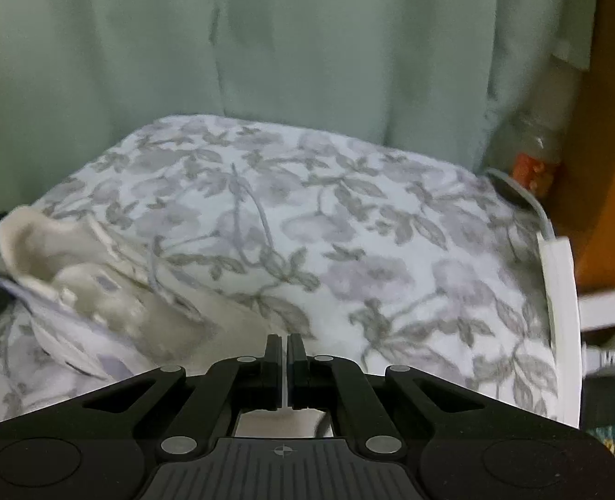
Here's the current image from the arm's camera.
The spot at pixel column 520, row 47 is at a depth of 28.6 cm.
Between the spot at pixel column 392, row 329 and the spot at pixel column 354, row 178, the one that comes first in depth is the spot at pixel column 392, row 329.
The distance from the camera to the spot at pixel column 118, row 72 exceeds that to the spot at pixel column 294, row 8 by 10.5 cm.
The distance between the lens and the spot at pixel column 484, row 106 is 35.7 cm.
